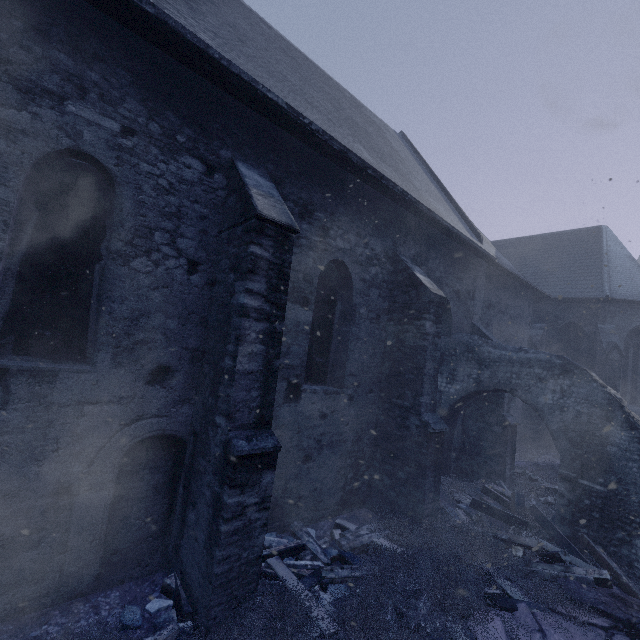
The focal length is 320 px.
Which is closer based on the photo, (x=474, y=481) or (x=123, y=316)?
(x=123, y=316)

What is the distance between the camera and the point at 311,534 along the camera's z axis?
5895 mm

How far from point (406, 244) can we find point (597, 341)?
12798 millimetres

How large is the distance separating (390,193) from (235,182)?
12.7 feet

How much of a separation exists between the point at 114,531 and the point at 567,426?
8.41 m

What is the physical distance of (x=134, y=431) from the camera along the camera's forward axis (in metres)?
4.30

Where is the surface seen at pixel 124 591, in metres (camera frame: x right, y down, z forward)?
(-2.53, 3.52, 4.15)

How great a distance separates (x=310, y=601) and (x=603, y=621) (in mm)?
3982

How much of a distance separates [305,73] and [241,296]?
8487 mm

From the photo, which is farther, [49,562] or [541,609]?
[541,609]

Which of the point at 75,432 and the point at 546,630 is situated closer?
the point at 75,432

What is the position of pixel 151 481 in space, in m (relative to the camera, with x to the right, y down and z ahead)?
(-2.34, 2.25, 4.45)

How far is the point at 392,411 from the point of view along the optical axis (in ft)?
23.5

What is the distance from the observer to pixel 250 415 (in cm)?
402

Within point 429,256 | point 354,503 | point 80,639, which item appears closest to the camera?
point 80,639

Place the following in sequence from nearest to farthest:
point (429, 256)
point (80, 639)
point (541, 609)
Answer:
point (80, 639)
point (541, 609)
point (429, 256)

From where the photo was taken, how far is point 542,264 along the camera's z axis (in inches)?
718

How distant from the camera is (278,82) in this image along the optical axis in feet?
21.7

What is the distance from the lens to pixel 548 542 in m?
6.55

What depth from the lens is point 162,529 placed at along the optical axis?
4555mm

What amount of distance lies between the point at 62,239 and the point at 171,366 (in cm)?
209

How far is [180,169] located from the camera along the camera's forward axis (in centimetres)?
460

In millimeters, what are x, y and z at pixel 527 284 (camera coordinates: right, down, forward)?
(8622, -1475, 13297)
